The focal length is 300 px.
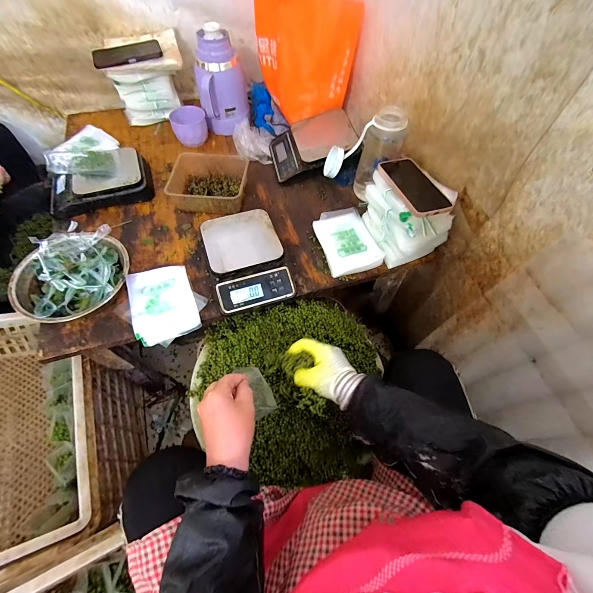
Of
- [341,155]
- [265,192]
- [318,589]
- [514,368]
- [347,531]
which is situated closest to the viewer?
[318,589]

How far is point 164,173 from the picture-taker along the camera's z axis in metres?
0.758

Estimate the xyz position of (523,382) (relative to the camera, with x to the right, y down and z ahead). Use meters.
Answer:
(0.411, 0.156, 0.535)

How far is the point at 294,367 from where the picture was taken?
47.6 cm

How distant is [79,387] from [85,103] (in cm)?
81.8

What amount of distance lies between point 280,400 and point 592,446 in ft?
1.588

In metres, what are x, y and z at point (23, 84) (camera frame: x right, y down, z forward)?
(-0.732, -0.567, 0.791)

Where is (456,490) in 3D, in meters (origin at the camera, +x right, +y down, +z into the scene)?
(0.175, 0.212, 0.323)

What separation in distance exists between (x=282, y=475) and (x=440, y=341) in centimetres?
46.6

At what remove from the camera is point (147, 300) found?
0.553 meters

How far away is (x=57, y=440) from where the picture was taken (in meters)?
0.609

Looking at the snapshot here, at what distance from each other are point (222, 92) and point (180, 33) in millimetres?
230

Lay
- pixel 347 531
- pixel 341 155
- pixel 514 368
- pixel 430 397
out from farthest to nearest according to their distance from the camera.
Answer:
pixel 341 155
pixel 514 368
pixel 430 397
pixel 347 531

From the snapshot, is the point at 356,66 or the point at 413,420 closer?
the point at 413,420

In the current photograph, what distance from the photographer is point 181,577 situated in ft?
0.887

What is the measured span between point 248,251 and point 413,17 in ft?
1.733

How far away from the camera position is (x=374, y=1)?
628 mm

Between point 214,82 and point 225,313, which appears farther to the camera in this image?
point 214,82

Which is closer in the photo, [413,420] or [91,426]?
[413,420]

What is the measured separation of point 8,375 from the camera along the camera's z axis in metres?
0.693

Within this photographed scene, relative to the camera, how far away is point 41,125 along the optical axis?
880mm

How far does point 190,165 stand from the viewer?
2.391ft

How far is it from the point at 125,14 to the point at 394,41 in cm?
67.3
